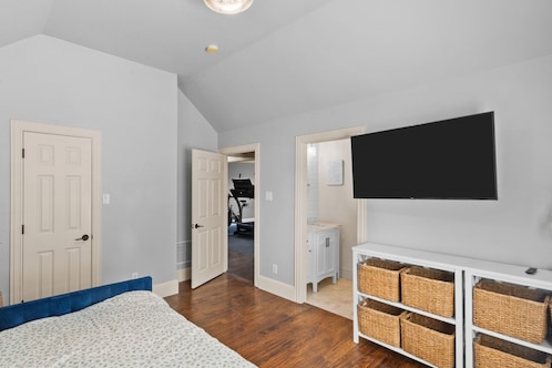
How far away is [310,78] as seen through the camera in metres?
3.11

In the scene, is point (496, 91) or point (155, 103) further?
point (155, 103)

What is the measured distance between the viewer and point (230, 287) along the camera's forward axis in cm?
405

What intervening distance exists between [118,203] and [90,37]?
5.80ft

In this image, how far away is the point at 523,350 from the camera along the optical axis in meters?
2.18

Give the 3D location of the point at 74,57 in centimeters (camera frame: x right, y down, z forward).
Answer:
(-215, -135, 289)

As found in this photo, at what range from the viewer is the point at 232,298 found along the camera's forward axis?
144 inches

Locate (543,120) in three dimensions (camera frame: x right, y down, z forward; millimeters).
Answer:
(1861, -447, 2213)

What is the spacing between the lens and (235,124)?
4.36 meters

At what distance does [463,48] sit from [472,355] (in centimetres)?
224

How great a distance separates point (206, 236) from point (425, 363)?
2954mm

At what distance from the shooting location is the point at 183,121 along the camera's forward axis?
4316mm

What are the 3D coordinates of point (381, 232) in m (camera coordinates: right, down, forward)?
(1.03, 0.48, 2.96)

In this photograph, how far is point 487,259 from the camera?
7.90 ft

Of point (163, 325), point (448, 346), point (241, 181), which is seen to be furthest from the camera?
point (241, 181)

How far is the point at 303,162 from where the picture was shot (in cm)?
365

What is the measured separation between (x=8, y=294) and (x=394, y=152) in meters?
3.76

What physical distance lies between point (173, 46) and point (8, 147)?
188cm

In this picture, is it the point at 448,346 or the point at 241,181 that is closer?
the point at 448,346

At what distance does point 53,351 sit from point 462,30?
323 cm

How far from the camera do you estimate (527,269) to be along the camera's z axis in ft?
6.99

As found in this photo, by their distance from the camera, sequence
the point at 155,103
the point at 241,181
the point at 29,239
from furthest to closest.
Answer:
the point at 241,181
the point at 155,103
the point at 29,239
